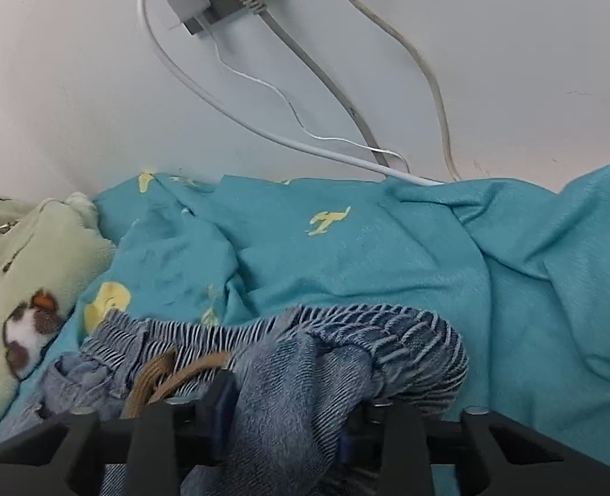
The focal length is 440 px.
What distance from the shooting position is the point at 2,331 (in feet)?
1.397

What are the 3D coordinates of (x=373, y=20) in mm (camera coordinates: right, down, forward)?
(48, -154, 267)

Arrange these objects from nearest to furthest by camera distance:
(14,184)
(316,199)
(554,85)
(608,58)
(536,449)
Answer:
(536,449)
(608,58)
(554,85)
(316,199)
(14,184)

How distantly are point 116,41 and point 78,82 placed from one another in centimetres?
19.3

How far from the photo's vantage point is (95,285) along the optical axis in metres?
0.445

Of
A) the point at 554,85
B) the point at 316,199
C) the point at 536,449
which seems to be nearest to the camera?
the point at 536,449

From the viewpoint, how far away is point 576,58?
205 millimetres

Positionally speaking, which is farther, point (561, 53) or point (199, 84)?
point (199, 84)

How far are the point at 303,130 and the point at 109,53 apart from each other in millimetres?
290

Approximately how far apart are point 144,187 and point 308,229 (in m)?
0.468

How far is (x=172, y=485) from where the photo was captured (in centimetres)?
6.0

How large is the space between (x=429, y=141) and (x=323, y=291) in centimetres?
15.0

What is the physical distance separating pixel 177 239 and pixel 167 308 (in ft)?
0.228

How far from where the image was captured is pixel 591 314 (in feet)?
0.541

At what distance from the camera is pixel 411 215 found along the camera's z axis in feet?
0.923

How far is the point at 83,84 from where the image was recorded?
595 millimetres

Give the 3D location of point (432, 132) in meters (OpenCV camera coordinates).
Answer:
(0.098, -0.089, 0.321)

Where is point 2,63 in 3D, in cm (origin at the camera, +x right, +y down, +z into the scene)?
(-63.4, -40.8, 71.5)

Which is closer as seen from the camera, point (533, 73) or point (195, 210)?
point (533, 73)

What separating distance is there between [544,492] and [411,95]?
29.5 centimetres

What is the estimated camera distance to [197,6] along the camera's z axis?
0.328 metres

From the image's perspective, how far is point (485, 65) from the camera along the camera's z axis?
249mm
